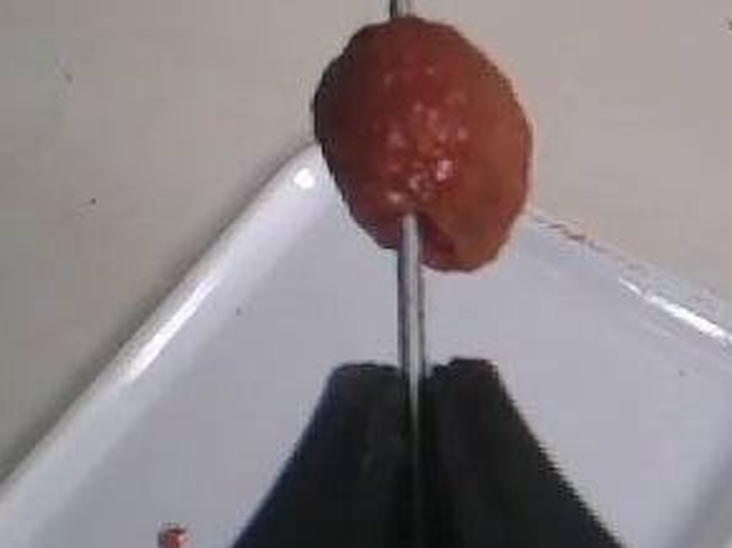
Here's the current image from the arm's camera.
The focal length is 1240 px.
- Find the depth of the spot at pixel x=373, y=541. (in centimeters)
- 8.8 centimeters
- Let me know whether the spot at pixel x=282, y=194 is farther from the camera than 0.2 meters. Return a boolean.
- true
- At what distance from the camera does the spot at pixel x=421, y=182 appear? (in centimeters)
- 10.6 centimeters
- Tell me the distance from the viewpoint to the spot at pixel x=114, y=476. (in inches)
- 15.3 inches
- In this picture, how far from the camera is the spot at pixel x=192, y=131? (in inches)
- 18.2 inches
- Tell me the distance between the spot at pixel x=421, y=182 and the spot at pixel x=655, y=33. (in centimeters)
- 32.0 centimeters
